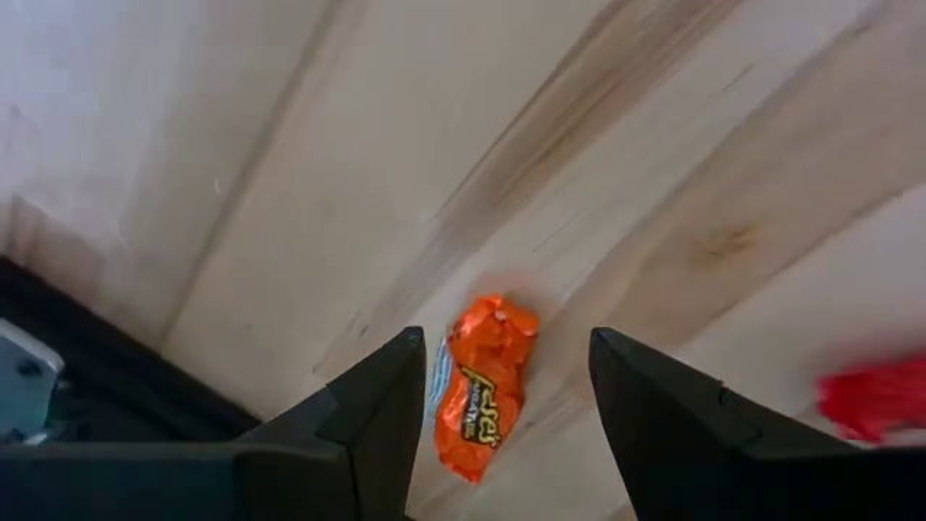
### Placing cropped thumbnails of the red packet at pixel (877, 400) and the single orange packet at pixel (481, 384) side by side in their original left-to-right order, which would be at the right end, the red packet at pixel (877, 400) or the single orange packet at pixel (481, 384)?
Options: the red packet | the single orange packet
the red packet

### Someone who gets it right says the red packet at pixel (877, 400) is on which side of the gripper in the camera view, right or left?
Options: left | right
right

